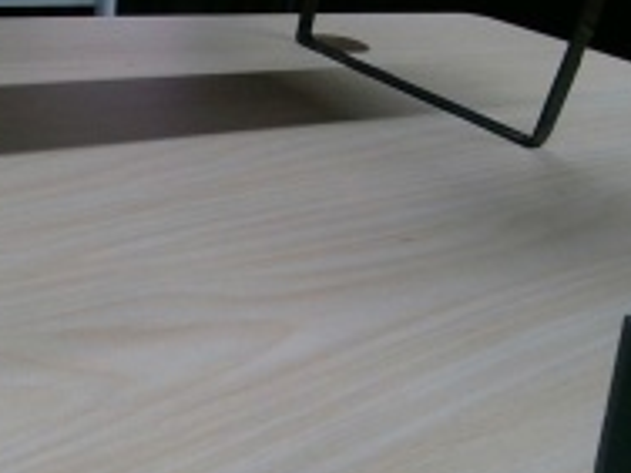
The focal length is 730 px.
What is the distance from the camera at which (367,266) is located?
0.315 meters

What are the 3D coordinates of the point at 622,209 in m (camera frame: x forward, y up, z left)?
(0.430, 0.013, -0.161)

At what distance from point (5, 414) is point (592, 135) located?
1.526 feet

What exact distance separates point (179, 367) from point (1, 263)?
86 millimetres

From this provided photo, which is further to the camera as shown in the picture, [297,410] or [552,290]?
[552,290]

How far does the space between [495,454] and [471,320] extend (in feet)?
0.248

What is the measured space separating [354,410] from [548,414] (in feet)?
0.214

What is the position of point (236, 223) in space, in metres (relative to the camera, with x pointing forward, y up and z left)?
(0.327, 0.006, 0.036)

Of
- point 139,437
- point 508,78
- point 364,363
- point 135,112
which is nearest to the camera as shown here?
point 139,437

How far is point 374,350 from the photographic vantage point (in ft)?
0.852

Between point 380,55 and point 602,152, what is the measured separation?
0.226m

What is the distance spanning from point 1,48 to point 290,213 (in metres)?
0.292

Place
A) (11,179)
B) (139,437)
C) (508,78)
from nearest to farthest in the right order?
(139,437), (11,179), (508,78)

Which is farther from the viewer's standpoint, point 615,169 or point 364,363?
point 615,169

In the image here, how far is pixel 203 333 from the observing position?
24.7 cm

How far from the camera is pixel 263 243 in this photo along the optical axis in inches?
12.39

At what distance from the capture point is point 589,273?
0.349 metres

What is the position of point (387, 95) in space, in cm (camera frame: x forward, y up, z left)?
(55.9, 10.2, -5.0)

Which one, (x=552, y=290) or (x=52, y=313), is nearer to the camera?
(x=52, y=313)

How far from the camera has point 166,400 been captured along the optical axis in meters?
0.212

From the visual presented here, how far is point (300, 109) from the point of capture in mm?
496

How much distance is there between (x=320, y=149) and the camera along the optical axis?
432 mm

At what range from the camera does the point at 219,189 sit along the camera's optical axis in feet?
1.166
